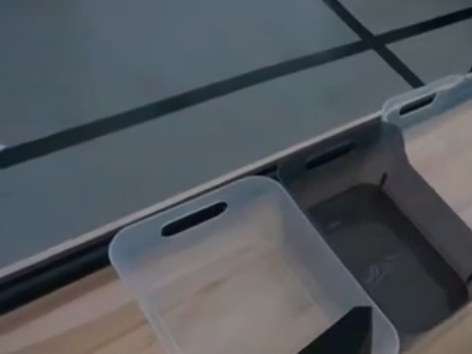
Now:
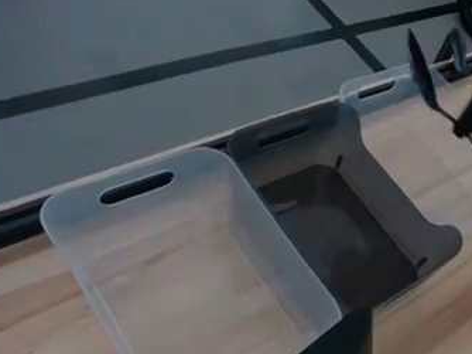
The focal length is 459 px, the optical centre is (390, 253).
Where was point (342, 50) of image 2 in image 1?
[373, 61]
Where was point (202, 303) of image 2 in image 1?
[259, 328]
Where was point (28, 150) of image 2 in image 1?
[83, 178]
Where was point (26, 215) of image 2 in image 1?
[93, 250]
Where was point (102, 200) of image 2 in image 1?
[162, 233]
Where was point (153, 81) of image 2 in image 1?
[193, 104]
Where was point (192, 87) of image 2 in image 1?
[231, 107]
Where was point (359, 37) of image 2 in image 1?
[389, 46]
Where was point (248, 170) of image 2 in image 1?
[296, 193]
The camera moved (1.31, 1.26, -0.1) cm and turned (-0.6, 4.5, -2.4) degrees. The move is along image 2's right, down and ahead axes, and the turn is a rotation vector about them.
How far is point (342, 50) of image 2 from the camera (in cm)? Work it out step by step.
Same point in image 1: (373, 61)
Lens distortion: small
Without the rotation = (373, 61) rotated by (0.6, -4.5, 2.4) degrees = (345, 53)
Shift in x = 345 − 342 = 3 px, too small to triangulate
Estimated depth ≈ 200.4 cm
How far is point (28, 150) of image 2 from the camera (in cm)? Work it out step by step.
Same point in image 1: (83, 178)
Lens distortion: too large to triangulate
Estimated depth ≈ 129.5 cm
